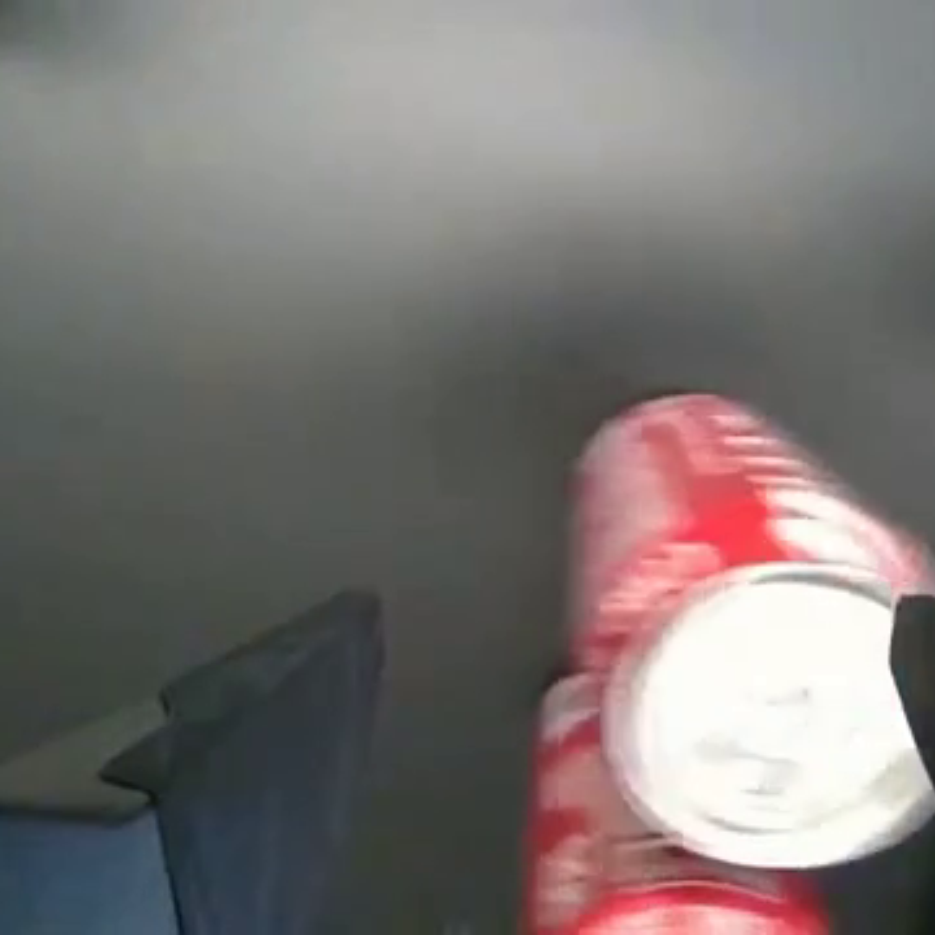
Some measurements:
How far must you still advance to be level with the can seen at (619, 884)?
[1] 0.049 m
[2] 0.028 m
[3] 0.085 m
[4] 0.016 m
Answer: [2]
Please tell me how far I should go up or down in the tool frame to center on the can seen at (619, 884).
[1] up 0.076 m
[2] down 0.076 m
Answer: [2]
